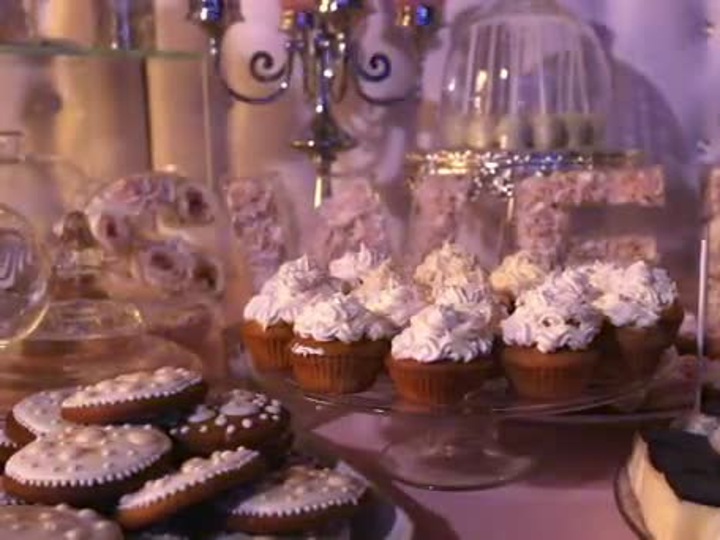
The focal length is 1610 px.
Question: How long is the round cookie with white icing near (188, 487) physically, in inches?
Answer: About 3.2 inches

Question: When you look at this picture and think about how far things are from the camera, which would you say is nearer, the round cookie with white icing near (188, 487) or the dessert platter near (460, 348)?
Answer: The round cookie with white icing

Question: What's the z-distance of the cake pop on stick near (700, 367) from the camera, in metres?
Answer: About 1.066 metres

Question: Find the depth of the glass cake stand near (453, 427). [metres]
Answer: About 1.111 metres

